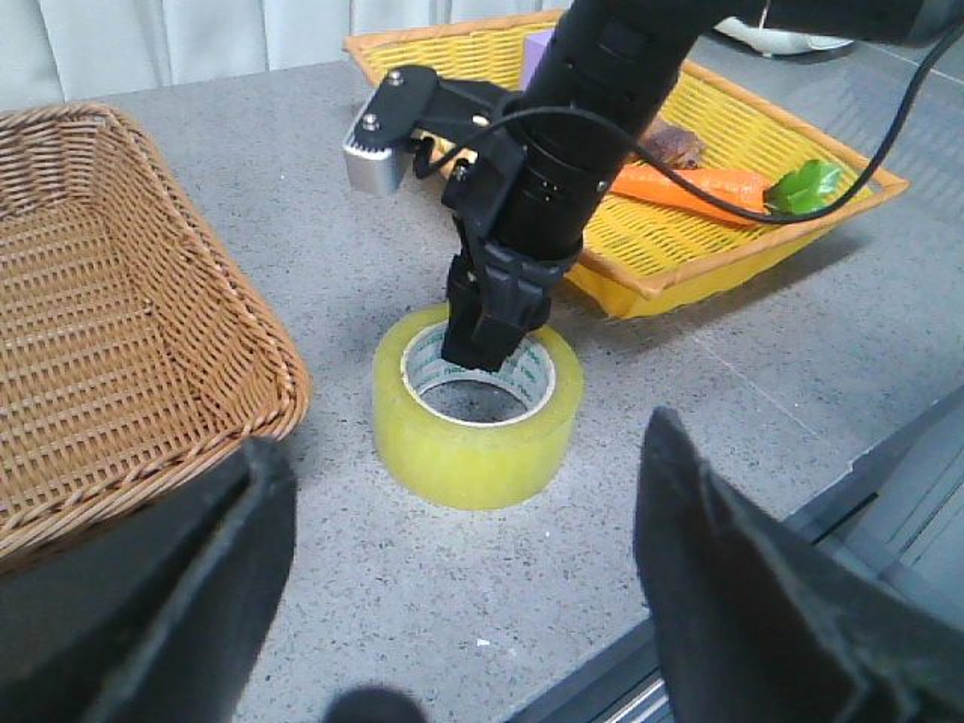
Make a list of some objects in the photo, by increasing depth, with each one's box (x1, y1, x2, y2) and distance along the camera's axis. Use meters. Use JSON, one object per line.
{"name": "brown wicker basket", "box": [0, 104, 309, 568], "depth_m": 0.413}
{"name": "yellow basket", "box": [345, 11, 908, 318], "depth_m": 0.539}
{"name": "orange carrot", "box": [610, 164, 773, 224], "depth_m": 0.568}

